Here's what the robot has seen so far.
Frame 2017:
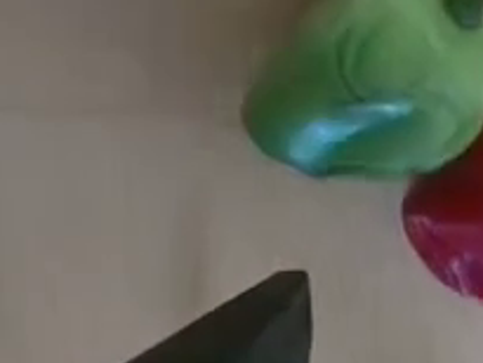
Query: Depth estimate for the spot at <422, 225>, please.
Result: 4.5 in
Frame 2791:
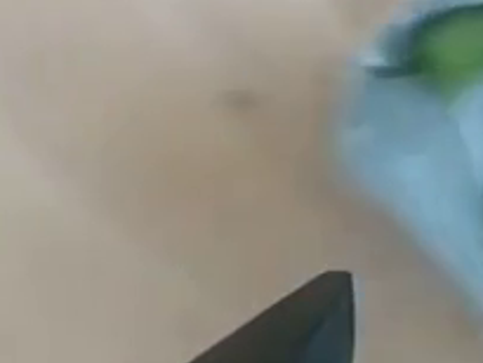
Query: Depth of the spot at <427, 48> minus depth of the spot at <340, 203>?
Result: -1.3 in
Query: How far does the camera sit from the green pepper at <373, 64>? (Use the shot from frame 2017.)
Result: 3.8 in
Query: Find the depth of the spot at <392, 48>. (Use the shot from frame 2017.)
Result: 3.7 in
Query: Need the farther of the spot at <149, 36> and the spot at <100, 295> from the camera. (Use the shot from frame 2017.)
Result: the spot at <100, 295>
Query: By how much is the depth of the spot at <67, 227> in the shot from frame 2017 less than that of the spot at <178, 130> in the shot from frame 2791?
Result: 3.6 in
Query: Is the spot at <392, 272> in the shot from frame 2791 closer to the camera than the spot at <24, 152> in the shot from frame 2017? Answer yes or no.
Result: no
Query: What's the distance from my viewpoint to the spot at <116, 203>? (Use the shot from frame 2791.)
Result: 9.9 in
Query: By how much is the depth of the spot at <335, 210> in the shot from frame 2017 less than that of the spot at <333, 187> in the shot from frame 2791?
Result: 4.4 in
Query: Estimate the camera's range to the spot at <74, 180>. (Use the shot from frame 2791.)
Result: 9.8 in
